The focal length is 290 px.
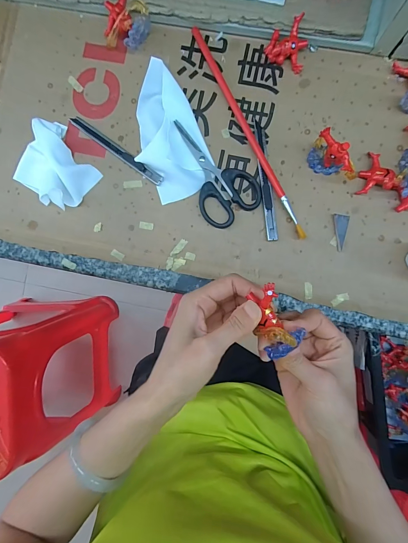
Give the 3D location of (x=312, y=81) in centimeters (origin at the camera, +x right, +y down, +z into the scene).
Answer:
(12.0, -21.1, 32.1)

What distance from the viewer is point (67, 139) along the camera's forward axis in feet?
1.08

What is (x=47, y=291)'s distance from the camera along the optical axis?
3.810 ft

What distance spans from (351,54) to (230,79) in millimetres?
135

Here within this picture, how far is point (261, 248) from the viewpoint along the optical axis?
320 millimetres

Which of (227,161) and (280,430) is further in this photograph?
(280,430)

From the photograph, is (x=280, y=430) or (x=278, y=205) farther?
(x=280, y=430)

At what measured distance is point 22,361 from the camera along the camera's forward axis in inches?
25.56

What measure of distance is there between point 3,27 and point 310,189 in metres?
0.41

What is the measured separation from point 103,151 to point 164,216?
0.10m

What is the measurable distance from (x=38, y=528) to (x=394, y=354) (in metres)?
0.58

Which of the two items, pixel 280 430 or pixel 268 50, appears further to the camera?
pixel 280 430

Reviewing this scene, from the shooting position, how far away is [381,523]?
24.8 centimetres

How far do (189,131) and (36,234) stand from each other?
211 millimetres

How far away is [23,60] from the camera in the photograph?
339 mm

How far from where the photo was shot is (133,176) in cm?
32.8

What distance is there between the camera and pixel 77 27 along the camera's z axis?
337mm

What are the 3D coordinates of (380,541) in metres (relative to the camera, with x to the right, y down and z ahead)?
(0.149, 0.230, 0.246)

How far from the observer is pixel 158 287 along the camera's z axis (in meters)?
0.34

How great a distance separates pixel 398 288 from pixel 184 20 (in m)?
0.38

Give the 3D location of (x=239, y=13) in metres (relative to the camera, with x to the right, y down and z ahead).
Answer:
(0.038, -0.276, 0.308)
